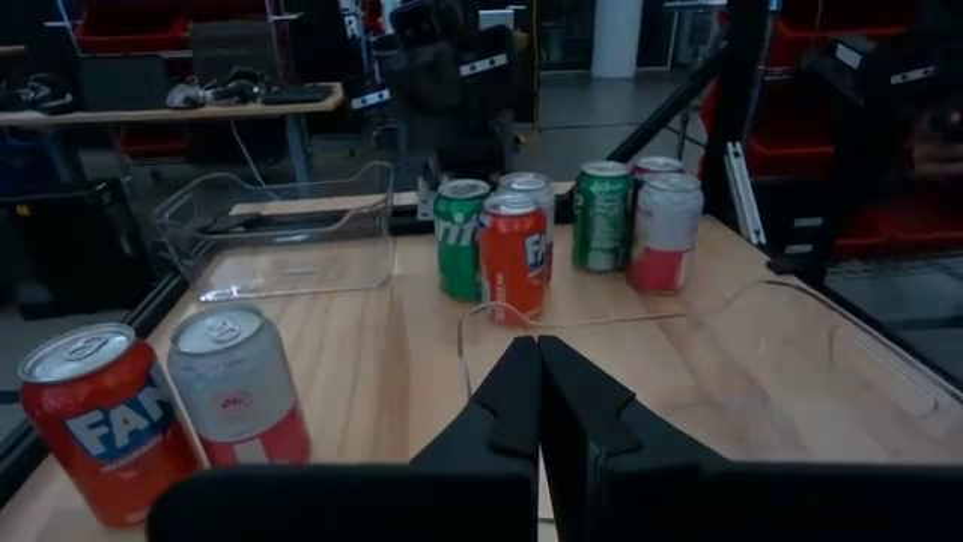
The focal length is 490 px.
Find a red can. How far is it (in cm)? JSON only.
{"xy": [513, 240], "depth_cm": 45.0}
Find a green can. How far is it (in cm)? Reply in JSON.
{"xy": [462, 193], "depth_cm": 48.6}
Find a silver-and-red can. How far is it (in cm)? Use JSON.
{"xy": [229, 369], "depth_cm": 28.0}
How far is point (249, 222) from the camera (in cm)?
72.5
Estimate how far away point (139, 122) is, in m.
2.333
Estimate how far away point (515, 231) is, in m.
0.447
